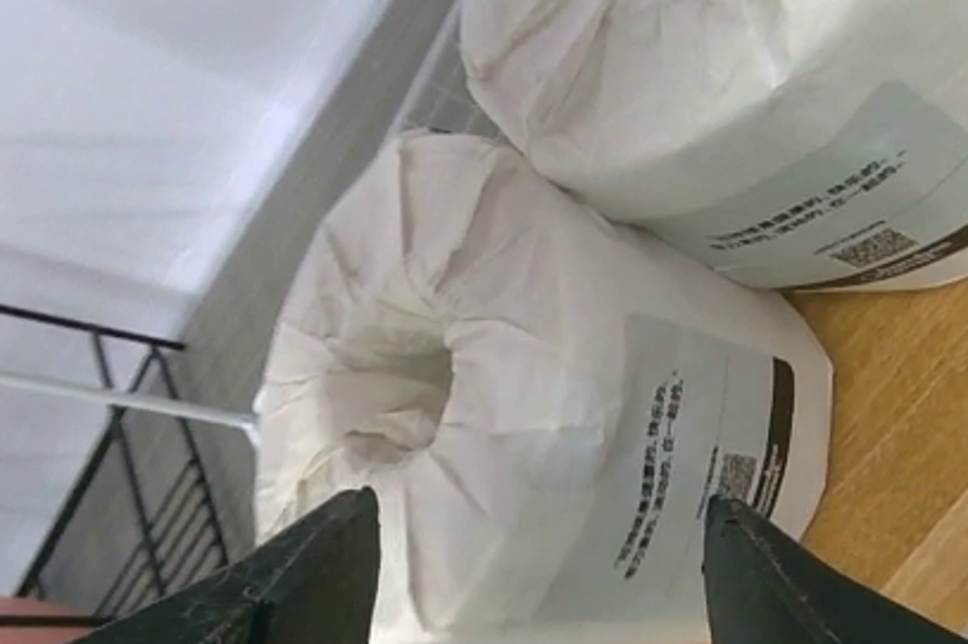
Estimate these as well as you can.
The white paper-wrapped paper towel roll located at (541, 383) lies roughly 2.6cm from the fingertips.
